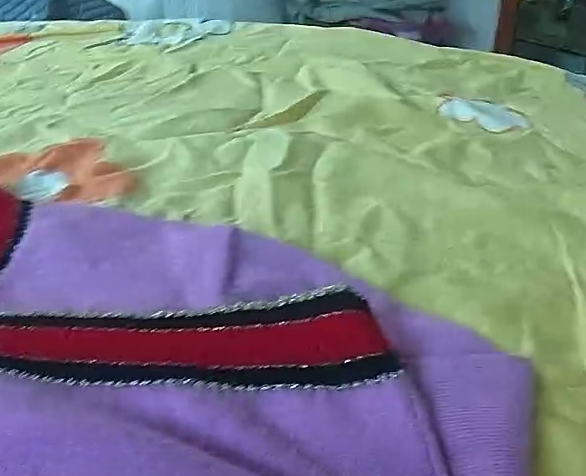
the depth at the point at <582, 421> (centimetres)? about 16.6 centimetres
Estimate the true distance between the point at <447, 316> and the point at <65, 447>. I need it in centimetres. about 12.8 centimetres
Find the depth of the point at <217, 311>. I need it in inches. about 7.6 inches
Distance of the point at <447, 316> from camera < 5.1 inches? nope
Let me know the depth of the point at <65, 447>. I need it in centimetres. about 14.6 centimetres
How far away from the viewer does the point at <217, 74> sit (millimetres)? about 423 millimetres
